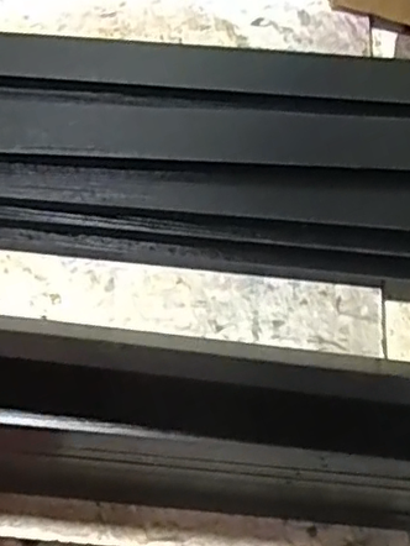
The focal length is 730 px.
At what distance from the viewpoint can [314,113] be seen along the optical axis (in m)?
0.577

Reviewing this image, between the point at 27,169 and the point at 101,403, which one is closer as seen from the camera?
the point at 101,403

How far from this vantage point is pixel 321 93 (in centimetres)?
59.4

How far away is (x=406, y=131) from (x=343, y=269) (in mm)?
126

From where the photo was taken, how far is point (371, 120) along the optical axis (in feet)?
1.884

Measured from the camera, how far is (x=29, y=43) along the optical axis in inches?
24.51

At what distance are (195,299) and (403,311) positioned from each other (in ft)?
0.506

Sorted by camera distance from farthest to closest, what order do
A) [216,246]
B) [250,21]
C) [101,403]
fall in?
[250,21], [216,246], [101,403]

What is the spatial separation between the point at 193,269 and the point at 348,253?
4.47 inches

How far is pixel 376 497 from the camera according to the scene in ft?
1.277

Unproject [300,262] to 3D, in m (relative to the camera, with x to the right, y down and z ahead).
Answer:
(0.070, -0.007, 0.529)

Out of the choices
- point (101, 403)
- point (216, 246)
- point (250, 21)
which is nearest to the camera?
point (101, 403)

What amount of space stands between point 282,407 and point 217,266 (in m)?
0.217

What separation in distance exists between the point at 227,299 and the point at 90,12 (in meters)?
0.367

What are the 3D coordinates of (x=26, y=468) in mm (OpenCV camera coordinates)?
(-103, 114, 423)

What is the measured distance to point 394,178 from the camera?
1.763ft

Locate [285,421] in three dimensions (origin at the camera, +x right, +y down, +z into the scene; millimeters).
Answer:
(38, 69, 336)

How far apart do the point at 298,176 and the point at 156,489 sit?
0.248 metres

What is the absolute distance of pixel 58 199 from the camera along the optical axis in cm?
53.6

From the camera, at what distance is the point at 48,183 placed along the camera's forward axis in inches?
21.33

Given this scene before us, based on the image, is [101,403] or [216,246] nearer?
[101,403]

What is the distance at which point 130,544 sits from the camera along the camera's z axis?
41.9 cm
